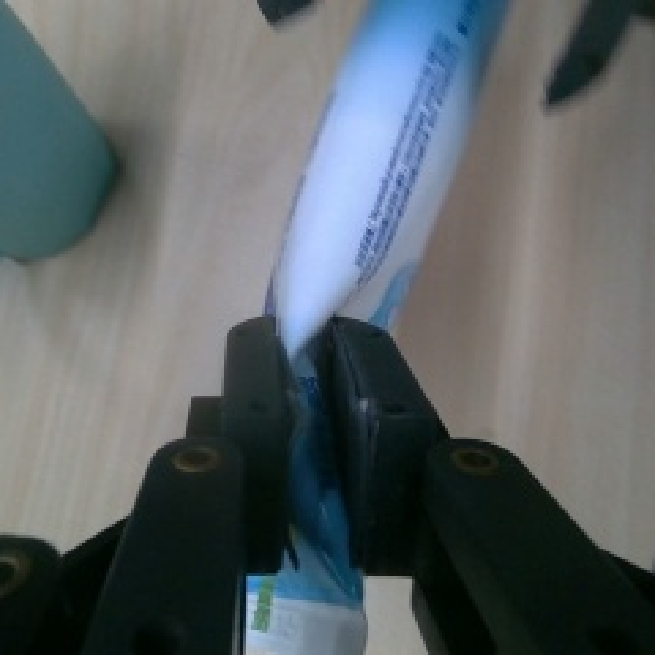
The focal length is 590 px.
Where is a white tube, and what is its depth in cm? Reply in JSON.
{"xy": [399, 115], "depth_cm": 10.3}
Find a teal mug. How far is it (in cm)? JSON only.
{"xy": [9, 167], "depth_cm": 19.5}
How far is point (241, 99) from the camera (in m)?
0.249
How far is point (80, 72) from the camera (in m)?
0.276
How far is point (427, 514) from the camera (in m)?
0.073
